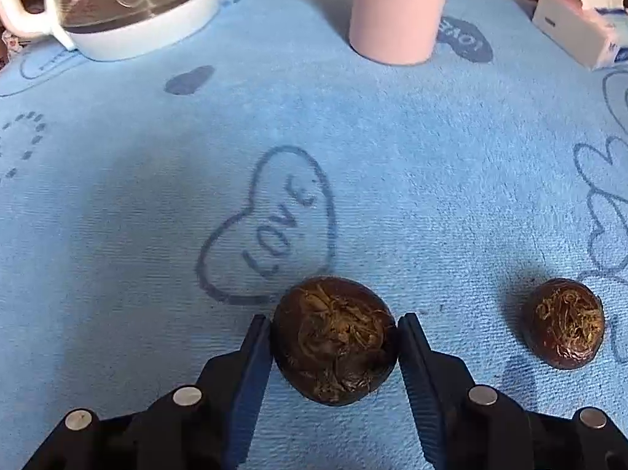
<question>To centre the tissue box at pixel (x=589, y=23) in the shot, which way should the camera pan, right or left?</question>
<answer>right</answer>
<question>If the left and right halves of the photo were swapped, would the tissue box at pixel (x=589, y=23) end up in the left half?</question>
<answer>yes</answer>
